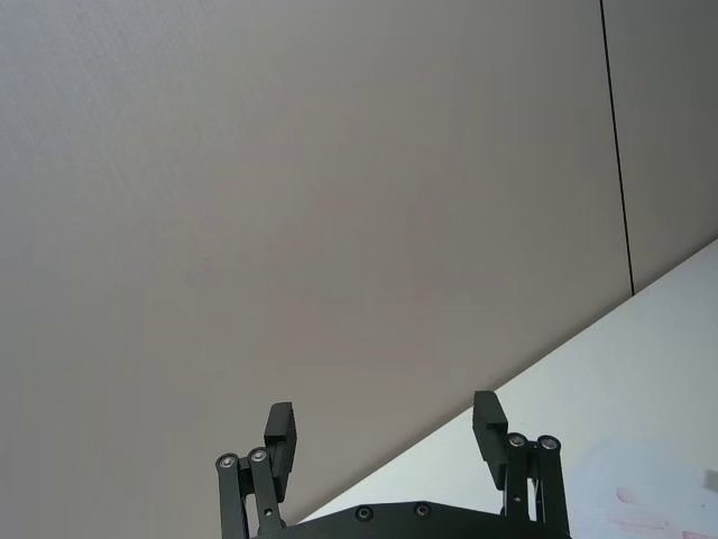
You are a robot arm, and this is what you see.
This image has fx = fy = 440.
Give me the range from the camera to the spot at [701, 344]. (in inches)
17.0 inches
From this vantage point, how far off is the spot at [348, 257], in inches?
13.9 inches
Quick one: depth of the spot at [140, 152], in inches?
10.9 inches
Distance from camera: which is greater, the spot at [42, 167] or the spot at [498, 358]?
the spot at [498, 358]
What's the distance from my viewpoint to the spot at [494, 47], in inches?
15.5 inches
